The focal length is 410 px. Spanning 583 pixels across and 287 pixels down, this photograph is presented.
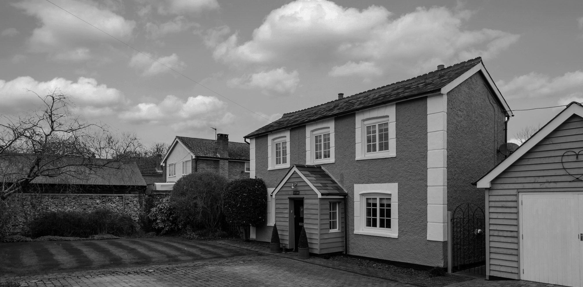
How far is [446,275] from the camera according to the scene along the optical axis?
11.6 m

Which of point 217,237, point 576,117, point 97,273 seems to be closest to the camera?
point 576,117

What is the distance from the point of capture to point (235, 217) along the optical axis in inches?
725

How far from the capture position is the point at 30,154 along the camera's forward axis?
1500 cm

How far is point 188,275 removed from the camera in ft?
37.5

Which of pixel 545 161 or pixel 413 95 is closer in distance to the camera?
pixel 545 161

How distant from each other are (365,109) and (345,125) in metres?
1.23

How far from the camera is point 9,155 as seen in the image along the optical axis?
43.5 ft

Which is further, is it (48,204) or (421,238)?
(48,204)

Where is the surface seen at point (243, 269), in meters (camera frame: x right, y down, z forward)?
(-1.47, 3.85, 12.43)

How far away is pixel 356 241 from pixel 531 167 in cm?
629

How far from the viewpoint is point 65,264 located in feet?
41.7

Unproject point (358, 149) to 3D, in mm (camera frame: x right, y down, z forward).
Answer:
(2415, 209, 14624)

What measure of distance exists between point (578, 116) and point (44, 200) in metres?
22.8

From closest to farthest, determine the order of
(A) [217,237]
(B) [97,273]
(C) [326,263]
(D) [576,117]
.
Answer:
1. (D) [576,117]
2. (B) [97,273]
3. (C) [326,263]
4. (A) [217,237]

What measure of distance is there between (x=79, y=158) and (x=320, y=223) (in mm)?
10885

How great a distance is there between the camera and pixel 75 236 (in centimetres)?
2021

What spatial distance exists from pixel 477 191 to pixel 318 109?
774 cm

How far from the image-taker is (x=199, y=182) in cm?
2075

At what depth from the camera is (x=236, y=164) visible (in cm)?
3213

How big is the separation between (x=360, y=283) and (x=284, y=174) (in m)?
8.16

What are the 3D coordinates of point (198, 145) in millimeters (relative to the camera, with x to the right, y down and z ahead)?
(-7379, 185, 32300)

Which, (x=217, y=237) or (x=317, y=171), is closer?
(x=317, y=171)
